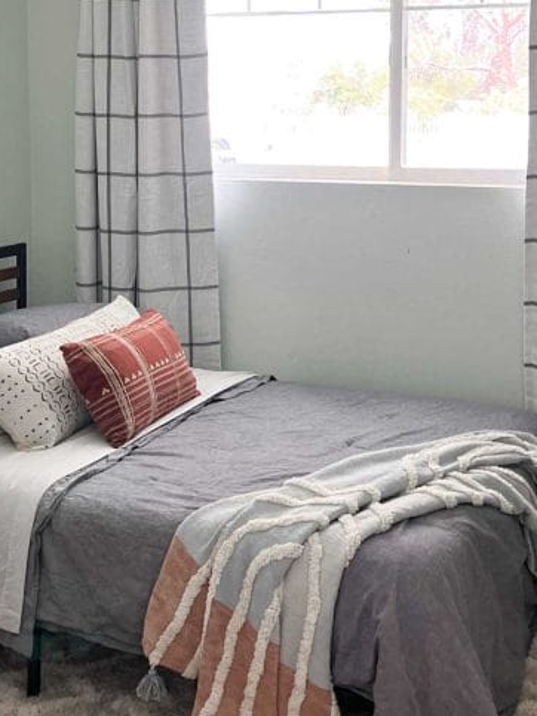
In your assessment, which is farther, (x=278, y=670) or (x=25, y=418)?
(x=25, y=418)

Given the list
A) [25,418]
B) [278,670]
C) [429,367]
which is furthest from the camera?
[429,367]

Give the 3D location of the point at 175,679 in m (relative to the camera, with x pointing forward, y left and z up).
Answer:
(3.37, 0.23, -0.80)

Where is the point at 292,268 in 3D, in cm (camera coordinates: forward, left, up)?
(492, -9, 33)

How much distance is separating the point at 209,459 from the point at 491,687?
987 millimetres

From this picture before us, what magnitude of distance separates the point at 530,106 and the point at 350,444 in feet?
4.47

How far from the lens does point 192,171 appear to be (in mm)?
4862

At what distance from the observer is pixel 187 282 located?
4.92 m

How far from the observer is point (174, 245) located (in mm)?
4893

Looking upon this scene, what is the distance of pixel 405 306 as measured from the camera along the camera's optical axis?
4.80 m

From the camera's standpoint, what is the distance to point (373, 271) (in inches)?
190

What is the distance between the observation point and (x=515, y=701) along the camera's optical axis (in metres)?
3.21

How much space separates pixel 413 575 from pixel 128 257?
7.60 feet

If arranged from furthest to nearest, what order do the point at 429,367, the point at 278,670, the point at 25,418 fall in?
the point at 429,367 > the point at 25,418 > the point at 278,670

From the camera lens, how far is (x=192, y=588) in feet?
10.1

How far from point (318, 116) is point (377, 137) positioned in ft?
0.77

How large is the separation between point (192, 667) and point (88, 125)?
8.07 ft

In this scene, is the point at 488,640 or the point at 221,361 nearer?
the point at 488,640

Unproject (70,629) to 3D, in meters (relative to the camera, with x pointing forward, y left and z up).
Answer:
(3.27, 0.48, -0.66)

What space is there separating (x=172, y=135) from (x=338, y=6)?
0.74 m

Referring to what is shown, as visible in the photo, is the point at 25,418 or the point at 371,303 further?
the point at 371,303

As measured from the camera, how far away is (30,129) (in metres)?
5.19

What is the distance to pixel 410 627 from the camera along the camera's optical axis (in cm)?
288
